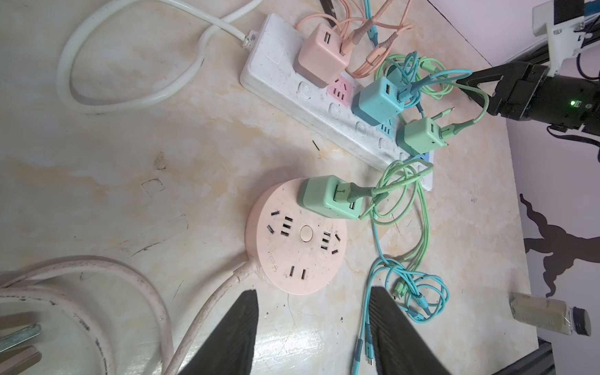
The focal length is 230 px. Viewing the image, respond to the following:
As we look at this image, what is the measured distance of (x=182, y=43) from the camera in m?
0.211

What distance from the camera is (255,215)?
21.1cm

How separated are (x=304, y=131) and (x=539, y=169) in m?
0.793

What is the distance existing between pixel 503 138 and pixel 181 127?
2.611ft

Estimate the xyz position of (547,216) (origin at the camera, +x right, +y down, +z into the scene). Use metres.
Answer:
(0.698, 0.077, 0.622)

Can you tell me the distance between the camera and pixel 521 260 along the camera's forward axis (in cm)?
56.4

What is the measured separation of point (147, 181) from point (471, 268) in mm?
527

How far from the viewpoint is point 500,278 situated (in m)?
0.488

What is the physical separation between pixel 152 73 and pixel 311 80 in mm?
146

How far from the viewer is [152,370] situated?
17.8 cm

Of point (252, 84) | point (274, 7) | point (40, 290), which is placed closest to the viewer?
point (40, 290)

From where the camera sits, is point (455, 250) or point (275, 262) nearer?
point (275, 262)

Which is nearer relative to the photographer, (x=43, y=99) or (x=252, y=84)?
(x=43, y=99)

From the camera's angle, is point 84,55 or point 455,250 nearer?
point 84,55

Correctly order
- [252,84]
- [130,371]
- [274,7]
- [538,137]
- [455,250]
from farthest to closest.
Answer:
[538,137] → [455,250] → [274,7] → [252,84] → [130,371]

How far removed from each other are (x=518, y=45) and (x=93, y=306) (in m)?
1.046

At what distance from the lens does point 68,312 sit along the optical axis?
151mm

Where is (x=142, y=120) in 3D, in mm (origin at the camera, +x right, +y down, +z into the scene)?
(-127, -51, 190)

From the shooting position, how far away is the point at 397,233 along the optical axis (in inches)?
13.11

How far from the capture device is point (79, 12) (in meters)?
0.176

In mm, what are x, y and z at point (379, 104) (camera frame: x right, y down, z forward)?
(88, -86, 246)

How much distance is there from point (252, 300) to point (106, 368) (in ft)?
0.473

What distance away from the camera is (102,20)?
17.6 cm
